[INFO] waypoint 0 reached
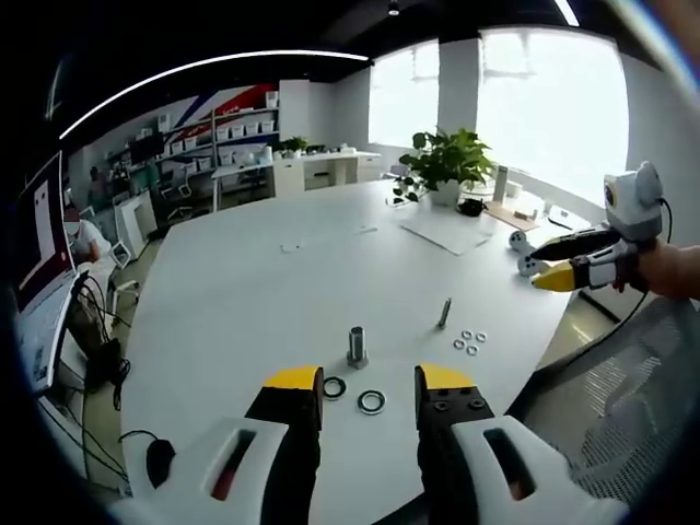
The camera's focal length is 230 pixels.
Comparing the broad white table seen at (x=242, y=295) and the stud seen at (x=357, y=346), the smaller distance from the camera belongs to the stud.
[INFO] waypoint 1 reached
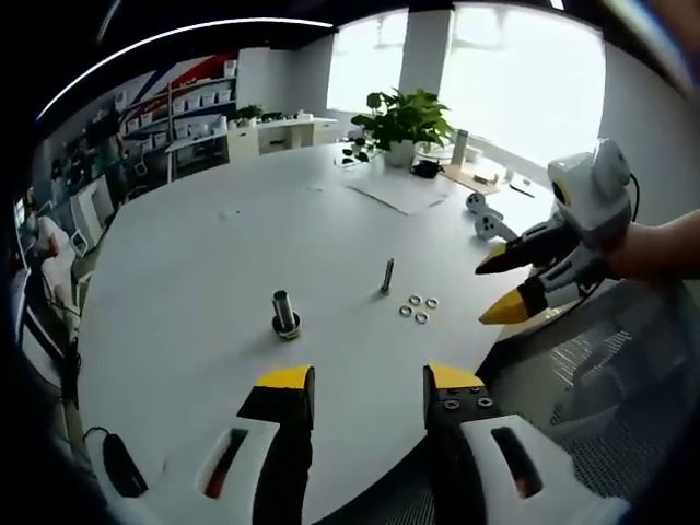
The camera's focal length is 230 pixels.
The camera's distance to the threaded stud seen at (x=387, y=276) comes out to 33.2 centimetres.
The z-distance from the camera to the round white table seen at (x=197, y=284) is 31.8 centimetres.
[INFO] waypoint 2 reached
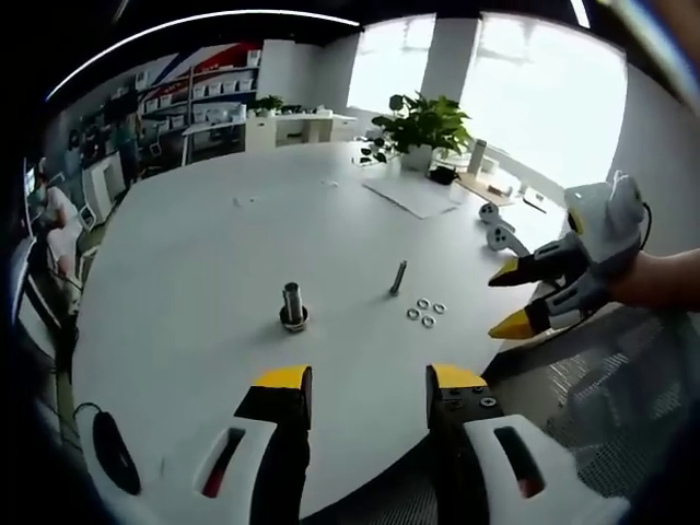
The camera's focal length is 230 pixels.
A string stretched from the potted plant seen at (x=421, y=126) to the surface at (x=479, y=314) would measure 74.5 centimetres.
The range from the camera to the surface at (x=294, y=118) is 269.0 centimetres.
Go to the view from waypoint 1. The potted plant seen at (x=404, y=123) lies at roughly 76.1 centimetres from the camera.
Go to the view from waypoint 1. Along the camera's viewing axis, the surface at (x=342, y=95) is 331.2 centimetres out.
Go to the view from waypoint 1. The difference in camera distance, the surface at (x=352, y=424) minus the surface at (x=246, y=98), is -344.9 centimetres.
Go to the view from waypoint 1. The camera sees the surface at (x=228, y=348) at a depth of 24.7 centimetres.
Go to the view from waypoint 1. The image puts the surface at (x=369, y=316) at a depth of 31.6 centimetres.
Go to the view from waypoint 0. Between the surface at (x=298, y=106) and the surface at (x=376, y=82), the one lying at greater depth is the surface at (x=298, y=106).
